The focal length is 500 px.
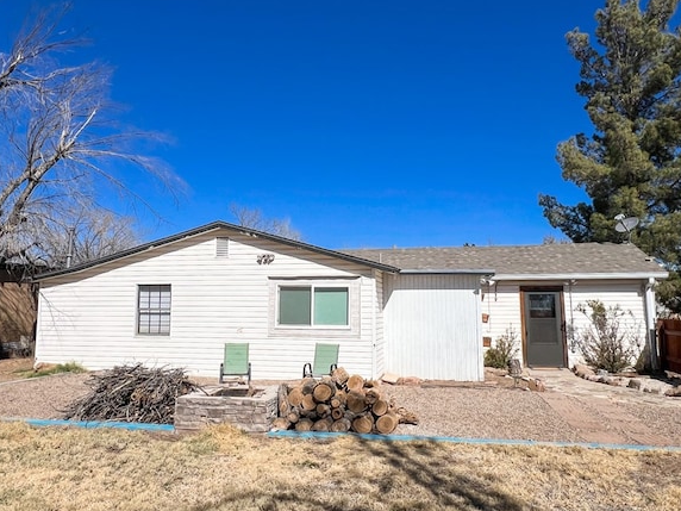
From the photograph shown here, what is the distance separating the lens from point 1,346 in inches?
604

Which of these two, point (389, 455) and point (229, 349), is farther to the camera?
point (229, 349)

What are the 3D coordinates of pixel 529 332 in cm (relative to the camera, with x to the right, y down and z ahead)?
(504, 207, 1340)

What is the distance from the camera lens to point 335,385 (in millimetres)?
6813

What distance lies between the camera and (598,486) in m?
4.56

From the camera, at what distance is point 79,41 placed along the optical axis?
463 inches

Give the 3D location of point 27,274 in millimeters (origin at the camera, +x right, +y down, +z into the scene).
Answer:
(-9687, 586, 15806)

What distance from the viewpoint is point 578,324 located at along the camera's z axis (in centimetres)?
1314

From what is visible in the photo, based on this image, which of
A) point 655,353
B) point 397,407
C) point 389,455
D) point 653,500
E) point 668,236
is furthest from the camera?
point 668,236

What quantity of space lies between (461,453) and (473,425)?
1486mm

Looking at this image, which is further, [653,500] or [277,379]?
[277,379]

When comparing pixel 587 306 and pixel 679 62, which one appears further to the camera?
pixel 679 62

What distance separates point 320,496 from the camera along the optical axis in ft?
14.3

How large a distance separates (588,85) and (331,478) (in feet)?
73.3

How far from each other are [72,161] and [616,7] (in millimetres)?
21342

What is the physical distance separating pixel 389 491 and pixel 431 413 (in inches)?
133

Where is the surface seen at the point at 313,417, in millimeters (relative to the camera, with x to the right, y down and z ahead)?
(-350, 2124, 6663)

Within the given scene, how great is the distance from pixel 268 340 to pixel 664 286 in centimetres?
1412

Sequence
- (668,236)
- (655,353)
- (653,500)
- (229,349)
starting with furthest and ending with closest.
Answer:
1. (668,236)
2. (655,353)
3. (229,349)
4. (653,500)

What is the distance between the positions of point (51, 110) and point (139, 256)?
452 cm

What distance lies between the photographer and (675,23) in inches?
799

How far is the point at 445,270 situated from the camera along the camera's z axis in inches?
430

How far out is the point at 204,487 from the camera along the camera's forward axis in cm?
454
